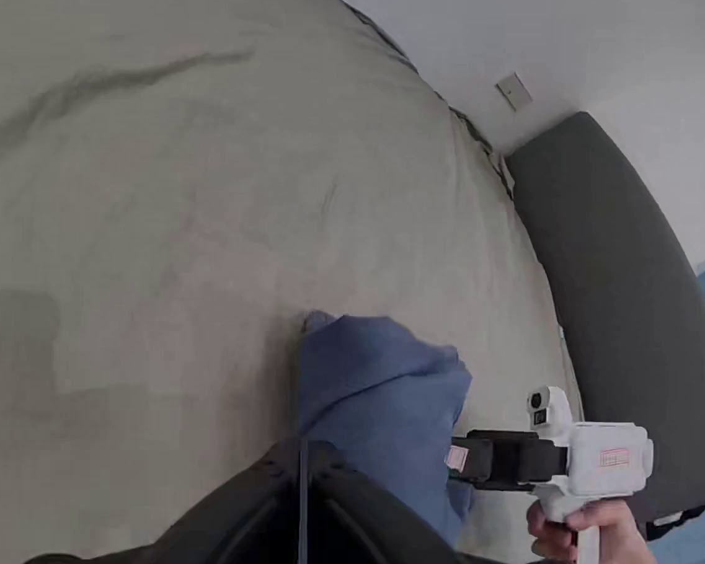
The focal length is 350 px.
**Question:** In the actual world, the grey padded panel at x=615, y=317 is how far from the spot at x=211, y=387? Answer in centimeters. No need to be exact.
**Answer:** 117 centimeters.

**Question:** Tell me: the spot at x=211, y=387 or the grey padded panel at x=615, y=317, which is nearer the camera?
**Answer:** The spot at x=211, y=387.

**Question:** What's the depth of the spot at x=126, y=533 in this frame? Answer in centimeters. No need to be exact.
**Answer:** 10 centimeters.

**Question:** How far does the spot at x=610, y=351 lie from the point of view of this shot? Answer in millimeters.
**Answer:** 886 millimeters.

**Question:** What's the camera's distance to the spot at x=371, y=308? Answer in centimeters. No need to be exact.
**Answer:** 29 centimeters.

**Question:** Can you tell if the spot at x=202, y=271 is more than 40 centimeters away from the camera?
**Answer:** No.

